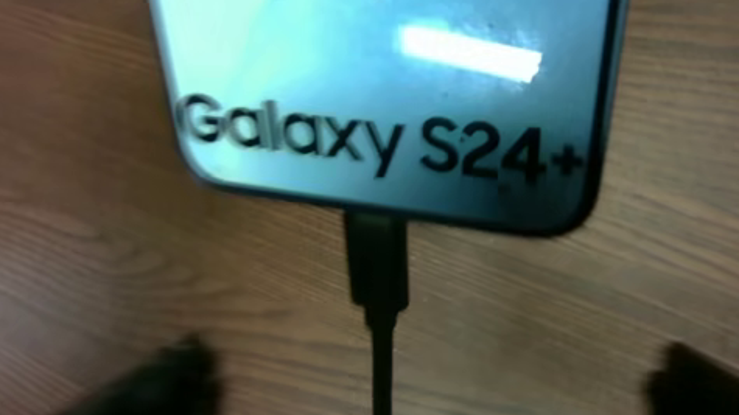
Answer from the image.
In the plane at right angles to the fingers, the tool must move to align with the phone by one centimetre left and six centimetres up.
